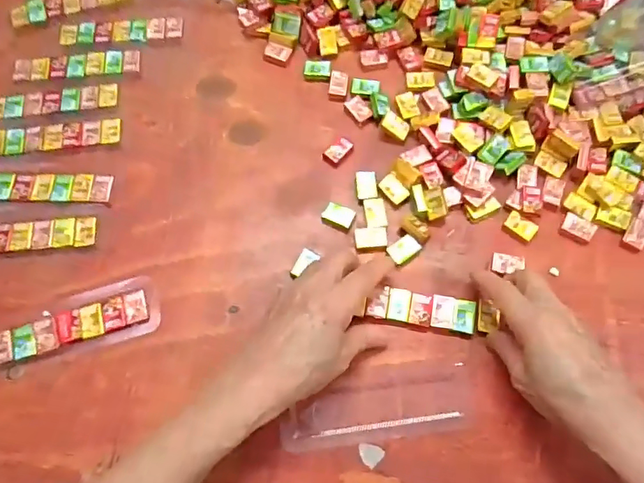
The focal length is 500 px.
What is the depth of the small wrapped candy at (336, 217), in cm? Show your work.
Edges: (323, 210), (353, 223)
Physical span: about 2.7 cm
Span in the image = sqrt((353 - 323)^2 + (223 - 210)^2) = 33 px
Distance = focal length * physical span / span in the image = 500 * 2.7 / 33 = 40.9 cm
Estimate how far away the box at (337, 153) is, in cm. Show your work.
Edges: (347, 139), (327, 162)
Physical span: about 2.7 cm
Span in the image = sqrt((347 - 327)^2 + (162 - 139)^2) = 30 px
Distance = focal length * physical span / span in the image = 500 * 2.7 / 30 = 45.0 cm
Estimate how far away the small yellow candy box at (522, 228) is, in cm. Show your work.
Edges: (506, 218), (535, 236)
Physical span: about 2.8 cm
Span in the image = sqrt((535 - 506)^2 + (236 - 218)^2) = 34 px
Distance = focal length * physical span / span in the image = 500 * 2.8 / 34 = 41.2 cm
